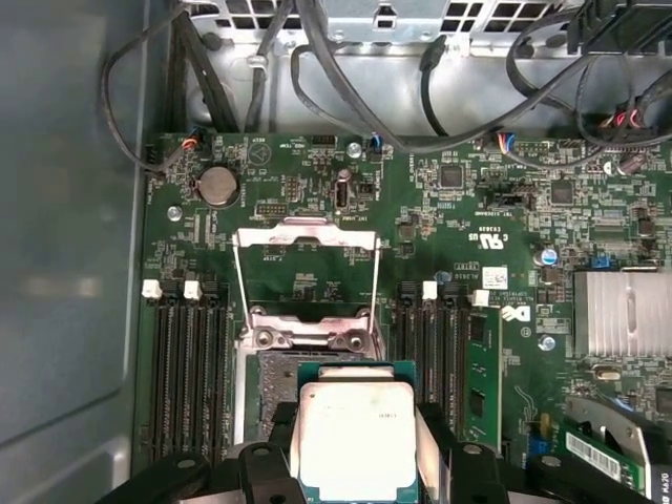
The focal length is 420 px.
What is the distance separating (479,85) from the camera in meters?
0.24

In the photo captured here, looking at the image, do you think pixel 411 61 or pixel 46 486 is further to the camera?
pixel 411 61

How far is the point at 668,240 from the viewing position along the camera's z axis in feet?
0.70

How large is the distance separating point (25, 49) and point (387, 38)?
0.412 feet

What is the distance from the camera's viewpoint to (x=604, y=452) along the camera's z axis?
15.7 centimetres

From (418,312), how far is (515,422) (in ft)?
0.25

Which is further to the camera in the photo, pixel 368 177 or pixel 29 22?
pixel 368 177

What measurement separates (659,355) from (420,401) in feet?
0.39

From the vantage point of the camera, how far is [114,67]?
19.3 centimetres

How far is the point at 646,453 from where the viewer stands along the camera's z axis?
0.14 m

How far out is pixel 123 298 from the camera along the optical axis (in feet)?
0.68

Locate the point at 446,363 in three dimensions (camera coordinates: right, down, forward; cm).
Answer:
(5.7, 5.4, 20.9)

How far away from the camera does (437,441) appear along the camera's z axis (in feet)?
0.38

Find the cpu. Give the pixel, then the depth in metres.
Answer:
(355, 432), 0.155 metres

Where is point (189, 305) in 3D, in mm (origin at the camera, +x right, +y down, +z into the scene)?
(-73, 24, 211)

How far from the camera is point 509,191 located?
21.9 cm

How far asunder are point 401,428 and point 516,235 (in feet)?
0.39

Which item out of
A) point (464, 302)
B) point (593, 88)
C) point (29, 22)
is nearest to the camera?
point (29, 22)
